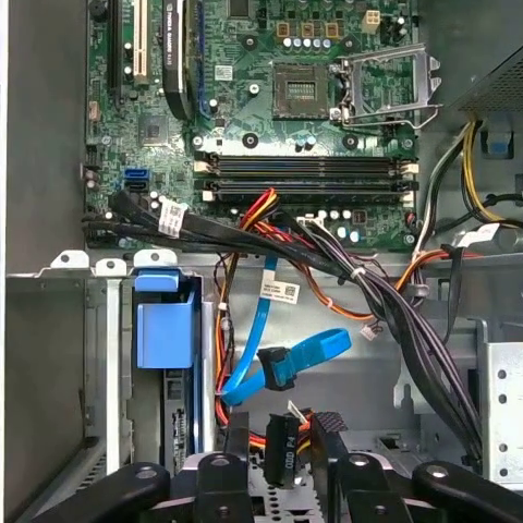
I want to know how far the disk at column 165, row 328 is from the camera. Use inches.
6.9
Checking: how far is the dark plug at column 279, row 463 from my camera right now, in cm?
15.3
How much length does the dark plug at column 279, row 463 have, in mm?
25
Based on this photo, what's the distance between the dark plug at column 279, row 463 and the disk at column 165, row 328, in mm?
67
